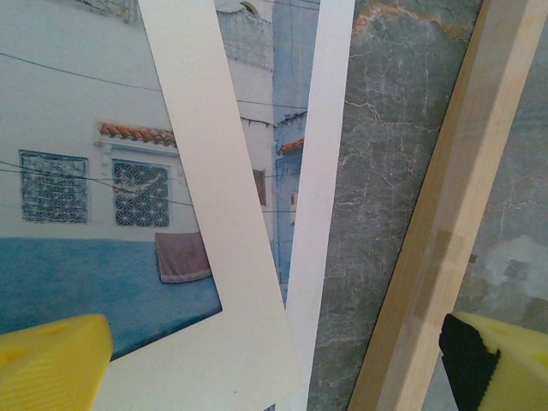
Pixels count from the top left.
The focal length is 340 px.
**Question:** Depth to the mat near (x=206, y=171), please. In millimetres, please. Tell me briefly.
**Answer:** From the lens, the mat near (x=206, y=171) is about 119 millimetres away.

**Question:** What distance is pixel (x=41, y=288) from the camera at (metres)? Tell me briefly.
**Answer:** The camera is separated from pixel (x=41, y=288) by 0.099 metres.

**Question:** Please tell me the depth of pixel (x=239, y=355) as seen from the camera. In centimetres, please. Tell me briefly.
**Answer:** In this image, the depth of pixel (x=239, y=355) is roughly 13.3 centimetres.

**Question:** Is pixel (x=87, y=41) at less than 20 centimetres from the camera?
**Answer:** yes

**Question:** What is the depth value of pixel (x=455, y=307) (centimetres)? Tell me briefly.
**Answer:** Pixel (x=455, y=307) sits 20.6 centimetres from the camera.

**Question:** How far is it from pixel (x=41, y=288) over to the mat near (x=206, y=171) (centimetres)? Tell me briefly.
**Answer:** The segment joining pixel (x=41, y=288) and the mat near (x=206, y=171) has a length of 6.2 centimetres.

